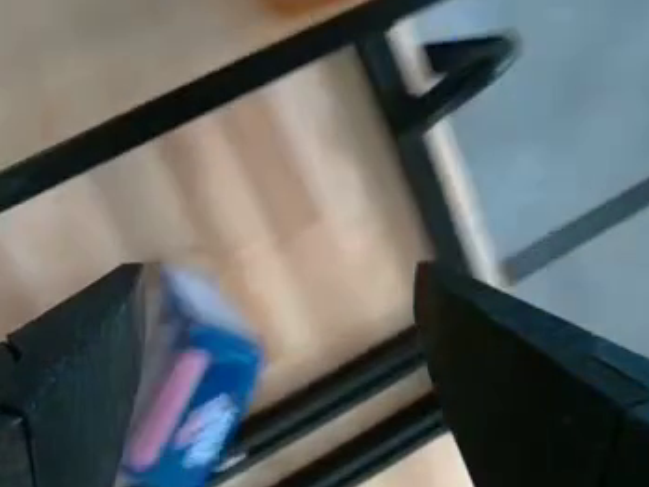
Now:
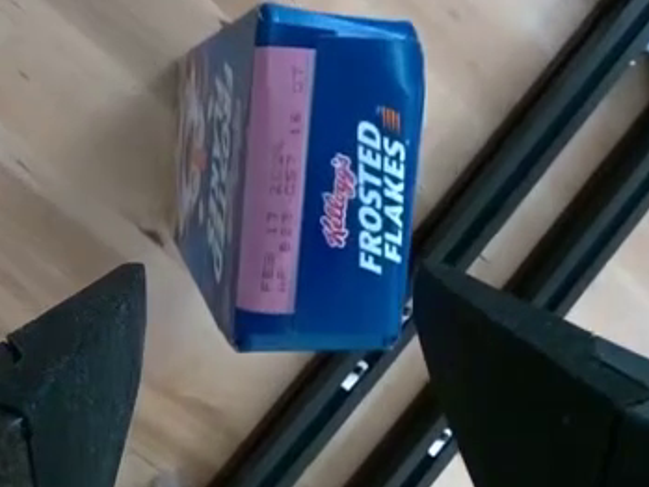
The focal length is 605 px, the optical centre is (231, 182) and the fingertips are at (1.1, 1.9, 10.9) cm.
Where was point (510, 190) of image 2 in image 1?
[322, 413]
